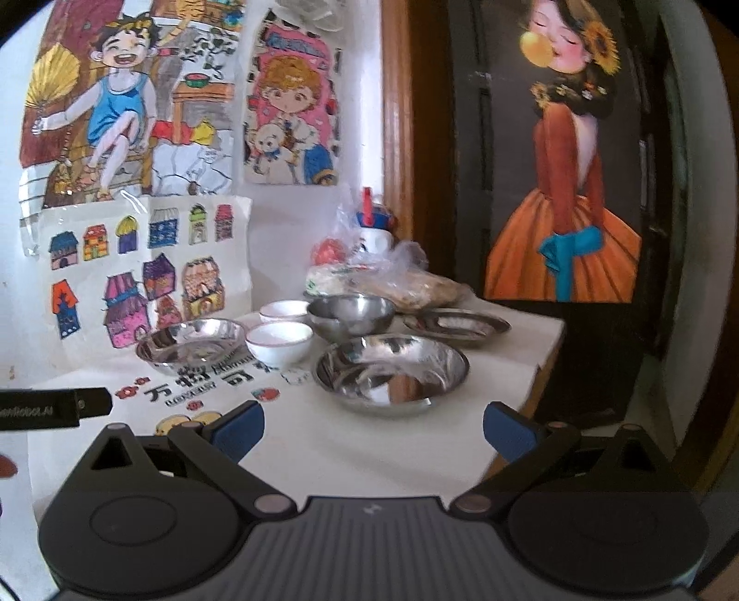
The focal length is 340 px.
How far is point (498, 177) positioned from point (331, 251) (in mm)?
561

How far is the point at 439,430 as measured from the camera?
0.982ft

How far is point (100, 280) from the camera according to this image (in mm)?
378

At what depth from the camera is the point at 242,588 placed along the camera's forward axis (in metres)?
0.034

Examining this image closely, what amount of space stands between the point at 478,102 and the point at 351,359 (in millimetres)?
860

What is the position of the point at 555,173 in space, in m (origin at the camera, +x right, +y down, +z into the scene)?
(0.558, -0.452, 0.873)

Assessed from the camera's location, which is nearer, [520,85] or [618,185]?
[520,85]

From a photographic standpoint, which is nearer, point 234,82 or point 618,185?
point 234,82

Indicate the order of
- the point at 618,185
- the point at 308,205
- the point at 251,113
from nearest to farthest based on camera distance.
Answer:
the point at 251,113, the point at 308,205, the point at 618,185

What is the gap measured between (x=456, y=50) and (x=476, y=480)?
1074mm

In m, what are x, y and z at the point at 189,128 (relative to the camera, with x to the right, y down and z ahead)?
(-0.302, -0.314, 0.434)

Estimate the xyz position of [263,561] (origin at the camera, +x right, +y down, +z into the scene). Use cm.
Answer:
(-1.6, 3.6, 4.0)

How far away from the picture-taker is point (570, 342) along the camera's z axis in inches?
41.60

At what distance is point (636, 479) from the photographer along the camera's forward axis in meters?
0.051

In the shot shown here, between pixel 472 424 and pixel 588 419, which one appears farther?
pixel 588 419

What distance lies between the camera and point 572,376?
1.102 meters

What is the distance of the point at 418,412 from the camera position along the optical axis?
0.319 m

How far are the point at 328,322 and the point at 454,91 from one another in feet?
2.653

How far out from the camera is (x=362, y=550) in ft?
0.146

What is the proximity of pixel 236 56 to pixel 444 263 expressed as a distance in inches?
29.69

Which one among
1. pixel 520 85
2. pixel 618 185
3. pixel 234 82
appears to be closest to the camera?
pixel 234 82

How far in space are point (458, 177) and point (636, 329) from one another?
2.951 ft

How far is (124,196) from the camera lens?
381 millimetres
